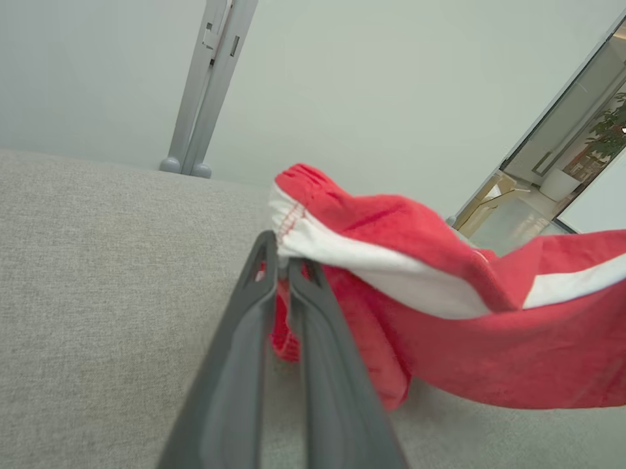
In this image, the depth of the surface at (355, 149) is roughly 82 cm.
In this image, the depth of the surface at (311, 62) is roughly 62 cm.
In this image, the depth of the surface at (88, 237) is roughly 22 cm.
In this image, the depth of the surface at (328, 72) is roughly 65 cm.
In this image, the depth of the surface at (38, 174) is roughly 25 cm.
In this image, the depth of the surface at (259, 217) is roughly 35 cm.
